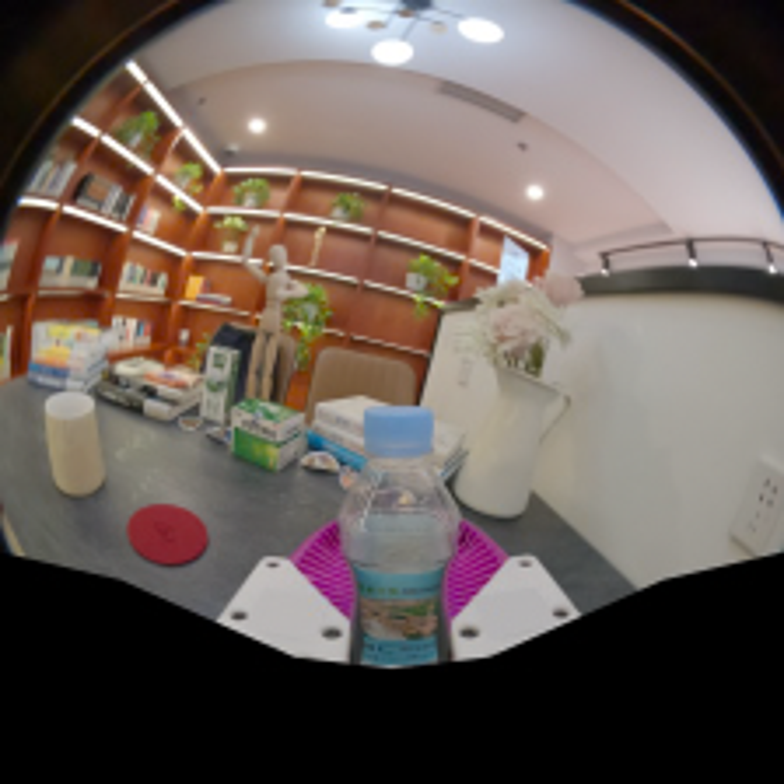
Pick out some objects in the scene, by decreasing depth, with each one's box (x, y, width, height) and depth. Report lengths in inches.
green potted plant: [406, 256, 52, 62], 87.5 in
green potted plant: [186, 332, 28, 39], 87.4 in
green potted plant: [284, 284, 48, 87], 84.9 in
green potted plant: [329, 192, 35, 28], 81.0 in
book: [186, 276, 20, 25], 80.4 in
green potted plant: [214, 214, 34, 38], 76.8 in
green potted plant: [231, 178, 39, 28], 74.0 in
green potted plant: [172, 161, 31, 49], 57.9 in
brown chair: [304, 346, 112, 78], 42.5 in
green white box: [200, 346, 42, 78], 18.4 in
wooden mannequin figure: [242, 224, 66, 175], 17.6 in
white pitcher vase: [455, 368, 115, 150], 15.7 in
green white box: [231, 427, 77, 45], 15.2 in
green white box: [231, 399, 73, 45], 14.9 in
white flower bouquet: [469, 273, 115, 105], 13.4 in
red round coaster: [126, 504, 80, 60], 7.6 in

